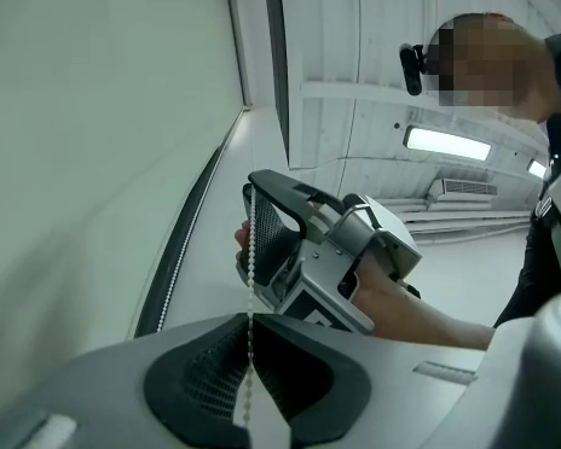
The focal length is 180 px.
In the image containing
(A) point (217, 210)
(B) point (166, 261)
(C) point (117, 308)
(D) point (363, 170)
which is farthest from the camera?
(D) point (363, 170)

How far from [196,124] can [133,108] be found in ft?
0.77

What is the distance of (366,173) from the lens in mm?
1805

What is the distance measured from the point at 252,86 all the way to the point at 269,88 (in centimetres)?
11.4

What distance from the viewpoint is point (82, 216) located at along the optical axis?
0.12 meters

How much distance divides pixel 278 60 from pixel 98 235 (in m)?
1.37

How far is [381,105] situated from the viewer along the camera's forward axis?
1.34m

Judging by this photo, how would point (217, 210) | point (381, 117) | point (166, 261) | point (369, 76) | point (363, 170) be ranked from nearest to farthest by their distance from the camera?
point (166, 261) → point (217, 210) → point (369, 76) → point (381, 117) → point (363, 170)

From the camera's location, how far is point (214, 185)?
0.47 meters

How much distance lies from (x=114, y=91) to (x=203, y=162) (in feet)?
1.03

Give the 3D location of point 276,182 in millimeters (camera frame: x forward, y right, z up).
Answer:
(188, -4, 43)

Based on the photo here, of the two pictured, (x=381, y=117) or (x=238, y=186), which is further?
(x=381, y=117)

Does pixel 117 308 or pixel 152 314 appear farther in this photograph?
pixel 152 314

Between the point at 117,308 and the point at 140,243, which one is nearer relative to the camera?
the point at 117,308

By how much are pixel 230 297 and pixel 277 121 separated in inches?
33.81

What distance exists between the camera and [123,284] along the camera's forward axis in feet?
0.57

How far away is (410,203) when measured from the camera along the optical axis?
197.5 centimetres

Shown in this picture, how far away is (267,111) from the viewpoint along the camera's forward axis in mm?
997

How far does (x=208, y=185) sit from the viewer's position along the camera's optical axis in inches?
18.07

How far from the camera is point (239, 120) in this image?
90.0 cm

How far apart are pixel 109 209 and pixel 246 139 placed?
2.077 feet

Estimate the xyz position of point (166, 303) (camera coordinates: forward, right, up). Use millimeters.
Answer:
(238, -177, -128)

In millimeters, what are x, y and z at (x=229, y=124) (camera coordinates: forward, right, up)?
(699, -204, 428)
